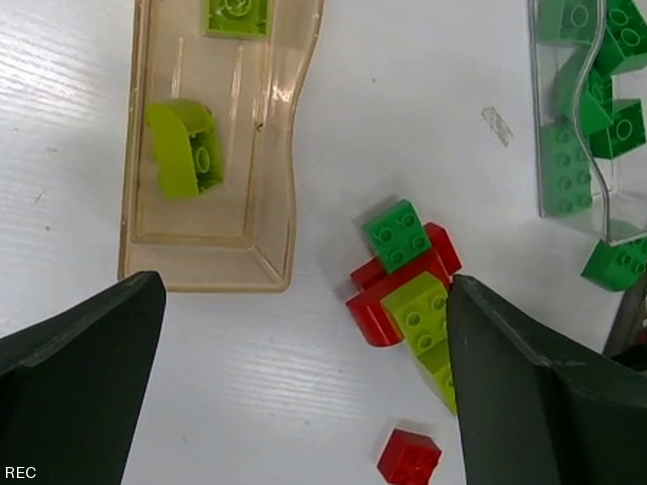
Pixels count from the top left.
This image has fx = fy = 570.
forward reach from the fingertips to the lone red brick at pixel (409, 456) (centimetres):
4.0
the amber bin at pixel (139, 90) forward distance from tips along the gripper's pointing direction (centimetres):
15.7
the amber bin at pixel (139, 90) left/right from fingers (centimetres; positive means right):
-8.7
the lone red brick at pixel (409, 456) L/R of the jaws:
right
